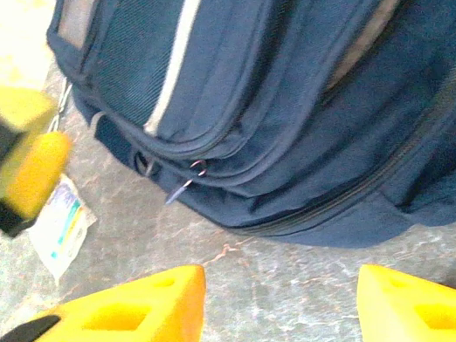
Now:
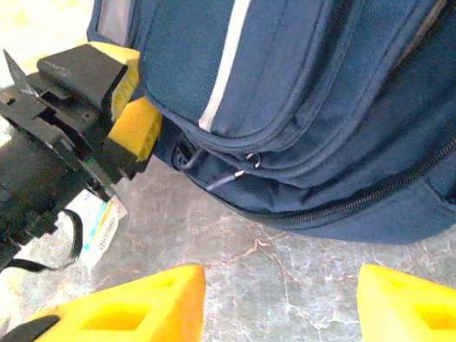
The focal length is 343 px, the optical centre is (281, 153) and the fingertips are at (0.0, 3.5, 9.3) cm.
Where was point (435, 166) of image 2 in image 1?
[386, 174]
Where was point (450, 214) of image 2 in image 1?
[403, 221]
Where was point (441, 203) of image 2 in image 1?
[395, 212]
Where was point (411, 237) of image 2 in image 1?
[371, 241]
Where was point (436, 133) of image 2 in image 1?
[384, 142]
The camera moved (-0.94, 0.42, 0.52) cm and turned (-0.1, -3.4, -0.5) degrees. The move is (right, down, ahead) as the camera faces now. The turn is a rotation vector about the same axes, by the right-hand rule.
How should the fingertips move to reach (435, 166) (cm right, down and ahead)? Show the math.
In image 1: (386, 174)
Lens distortion: small
With the camera's turn undone = (386, 174) rotated by (0.1, 3.4, 0.5) degrees = (408, 175)
Parallax in x = 408 − 435 = -27 px
Pixels from centre = 408 − 281 = 127 px
Depth = (focal length × move right − pixels from centre × move ahead) / parallax = (343 × (-0.94) − 127 × 0.52) / (-27) = (-322.42 − 66.04) / (-27) = -388.46 / (-27) = 14.4 cm
Right of the camera = (x − centre x) × depth / focal length = (435 − 281) × 14.4 / 343 = 6.5 cm
Down from the camera = (y − centre y) × depth / focal length = (166 − 153) × 14.4 / 343 = 0.5 cm
From the fingertips = (right, down, depth) − fingertips = (6.5, 0.5, 14.4) − (0.0, 3.5, 9.3) = (6.5, -3.0, 5.1) cm
Between the fingers? no
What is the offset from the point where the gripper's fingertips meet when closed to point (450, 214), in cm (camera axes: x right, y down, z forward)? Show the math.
In image 1: (403, 221)
Lens distortion: small
With the camera's turn undone = (403, 221) rotated by (0.1, 3.4, 0.5) degrees = (426, 223)
Parallax in x = 426 − 450 = -24 px
Pixels from centre = 426 − 281 = 145 px
Depth = (focal length × move right − pixels from centre × move ahead) / parallax = (343 × (-0.94) − 145 × 0.52) / (-24) = (-322.42 − 75.4) / (-24) = -397.82 / (-24) = 16.6 cm
Right of the camera = (x − centre x) × depth / focal length = (450 − 281) × 16.6 / 343 = 8.2 cm
Down from the camera = (y − centre y) × depth / focal length = (214 − 153) × 16.6 / 343 = 3.0 cm
From the fingertips = (right, down, depth) − fingertips = (8.2, 3.0, 16.6) − (0.0, 3.5, 9.3) = (8.2, -0.5, 7.3) cm
Between the fingers? no
